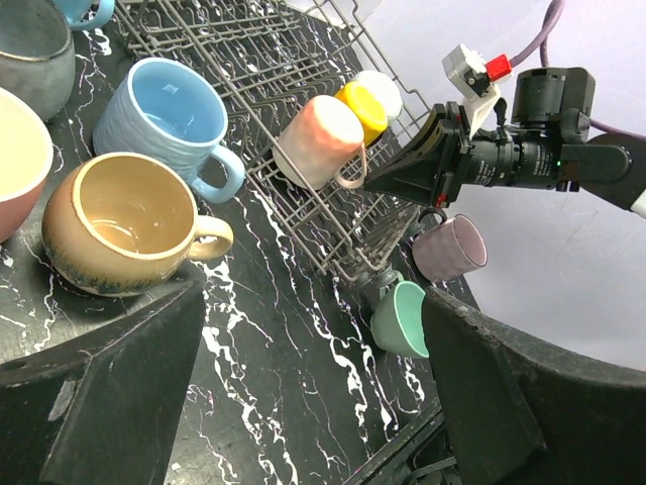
Q: Which is the more faraway one, the tan cup seen at column 126, row 222 or the mauve cup seen at column 452, row 247? Return JSON.
A: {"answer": "mauve cup"}
Q: Which is the more faraway one, point column 362, row 52 or point column 184, row 360? Return JSON.
A: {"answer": "point column 362, row 52"}
Q: Which is the more faraway one, point column 437, row 150 or point column 432, row 384? Return JSON.
A: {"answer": "point column 432, row 384"}
Q: Which is the more faraway one, point column 562, row 435 or point column 578, row 142? Return JSON.
A: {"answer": "point column 578, row 142"}
Q: What's the spatial distance between the mauve cup seen at column 452, row 247 and point column 450, row 336, in inches? Return JSON.
A: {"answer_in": 19.8}
Q: Give me the range from the camera to point column 450, row 336. Use inches. Return JSON.
A: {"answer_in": 4.6}
